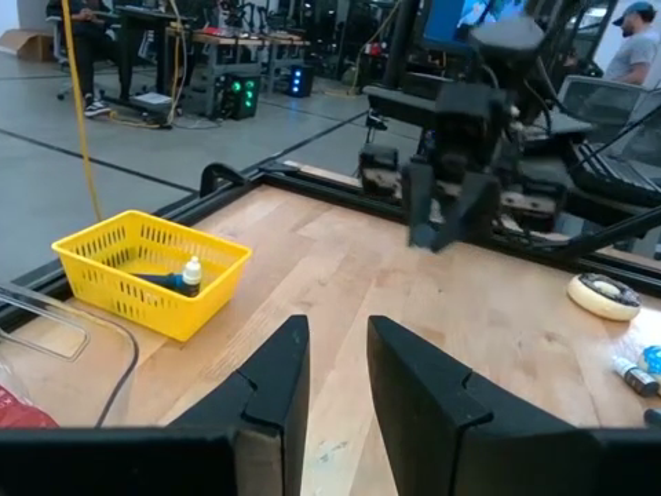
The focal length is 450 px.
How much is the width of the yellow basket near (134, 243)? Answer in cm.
about 15.9 cm
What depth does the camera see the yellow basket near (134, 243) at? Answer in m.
about 0.487 m
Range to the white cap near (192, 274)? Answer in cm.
about 42.9 cm
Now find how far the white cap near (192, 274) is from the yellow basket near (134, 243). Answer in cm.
about 10.2 cm
